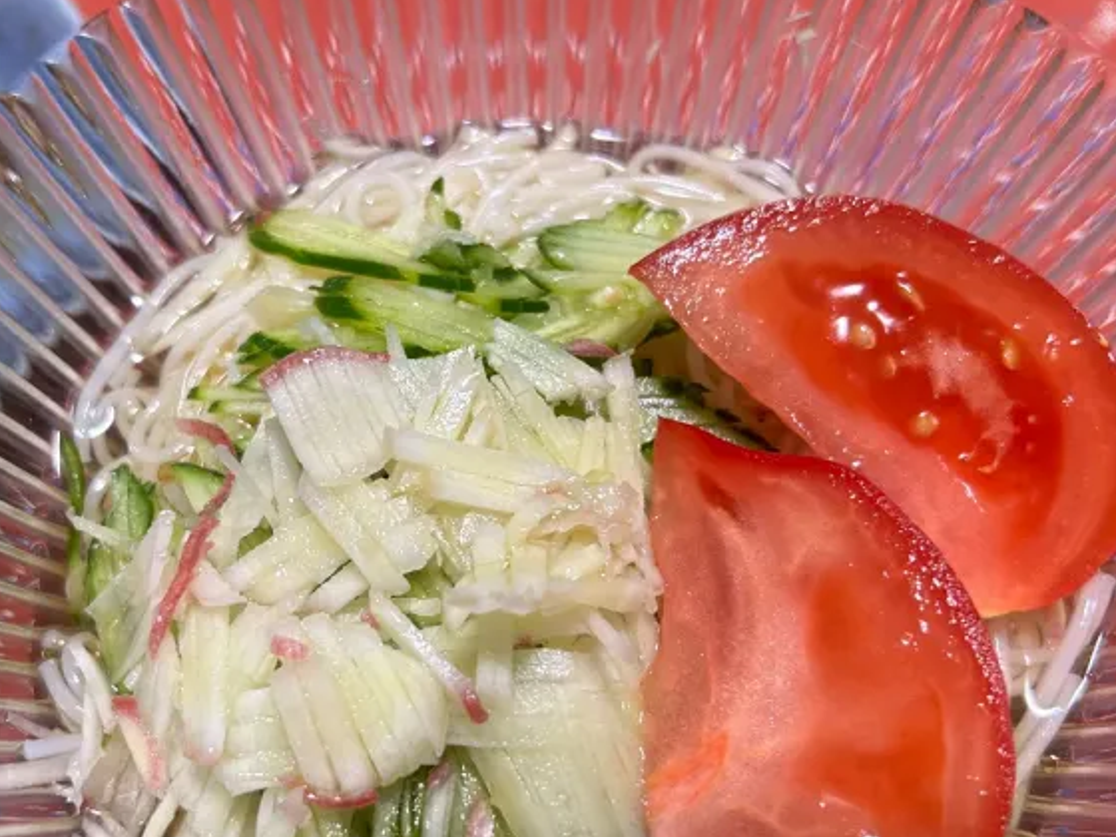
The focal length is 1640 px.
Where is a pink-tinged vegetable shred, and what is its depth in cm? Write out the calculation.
Location: (186, 566)
Endpoints: (150, 652), (228, 475)
Size in the image = sqrt((228 - 150)**2 + (652 - 475)**2) = 193 px
Real size ~ 2.3 cm
Depth = focal length * real size / size in the image = 1640 * 2.3 / 193 = 19.5 cm
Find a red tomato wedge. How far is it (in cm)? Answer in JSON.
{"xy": [812, 722], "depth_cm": 18.1}
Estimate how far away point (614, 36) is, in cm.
24.3
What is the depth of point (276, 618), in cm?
19.1
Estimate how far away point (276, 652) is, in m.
0.188
